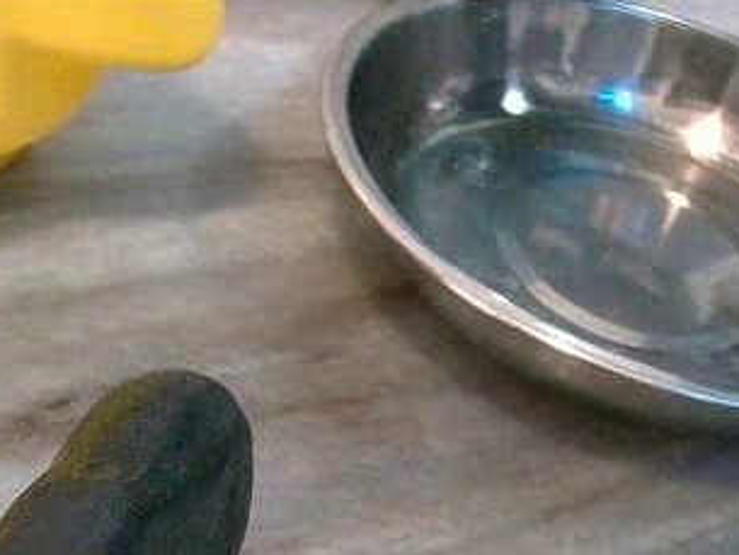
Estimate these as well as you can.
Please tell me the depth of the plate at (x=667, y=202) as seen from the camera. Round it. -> 26cm.
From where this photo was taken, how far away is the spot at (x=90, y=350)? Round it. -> 19cm.
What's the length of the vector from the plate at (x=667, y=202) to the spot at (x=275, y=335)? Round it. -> 12cm.
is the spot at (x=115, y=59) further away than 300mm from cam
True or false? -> False.
